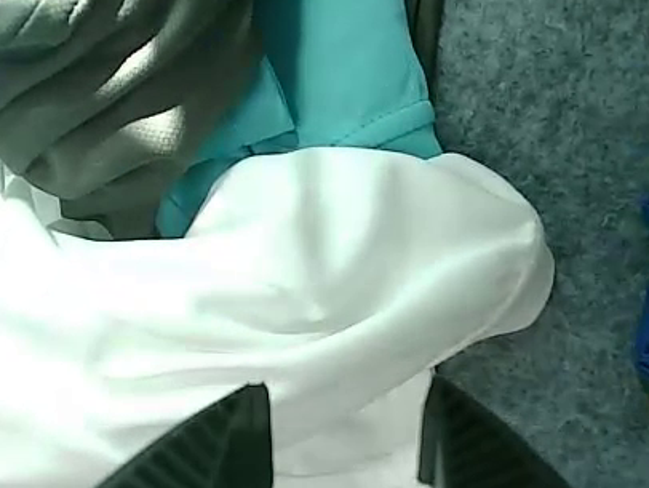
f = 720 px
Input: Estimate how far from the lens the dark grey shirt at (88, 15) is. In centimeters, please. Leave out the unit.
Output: 17.2
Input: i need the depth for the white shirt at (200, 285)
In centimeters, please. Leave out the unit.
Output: 18.9
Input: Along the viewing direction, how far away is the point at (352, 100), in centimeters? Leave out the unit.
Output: 23.1
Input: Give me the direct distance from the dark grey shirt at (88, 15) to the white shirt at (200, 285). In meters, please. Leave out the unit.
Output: 0.070
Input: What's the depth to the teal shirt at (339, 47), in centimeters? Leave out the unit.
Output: 23.1
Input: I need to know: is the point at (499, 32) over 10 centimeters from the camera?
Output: Yes.
